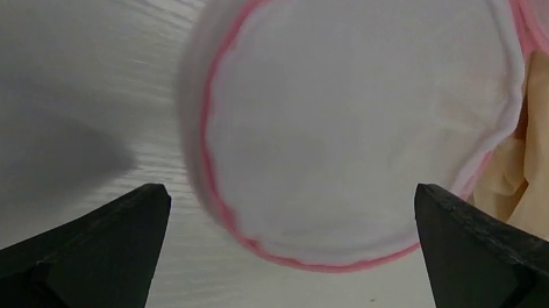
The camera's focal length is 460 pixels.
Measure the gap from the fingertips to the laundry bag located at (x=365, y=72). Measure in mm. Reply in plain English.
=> The Euclidean distance from the gripper fingertips to the laundry bag located at (x=365, y=72) is 76 mm.
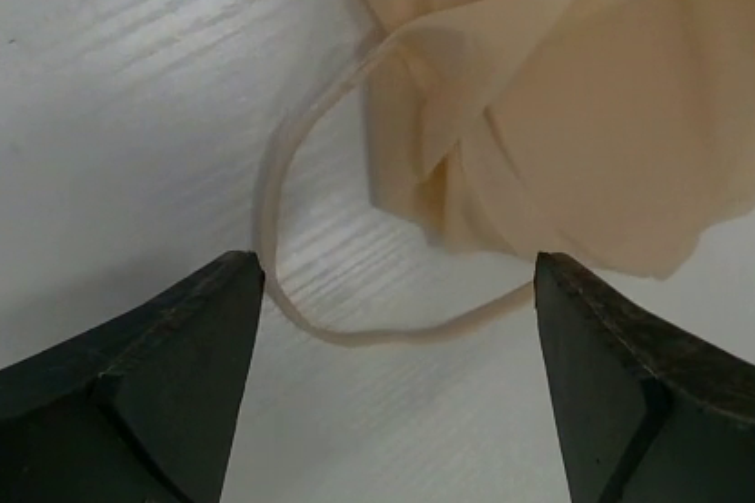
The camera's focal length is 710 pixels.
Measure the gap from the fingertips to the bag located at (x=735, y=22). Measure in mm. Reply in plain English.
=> The Euclidean distance from the gripper fingertips to the bag located at (x=735, y=22) is 173 mm.
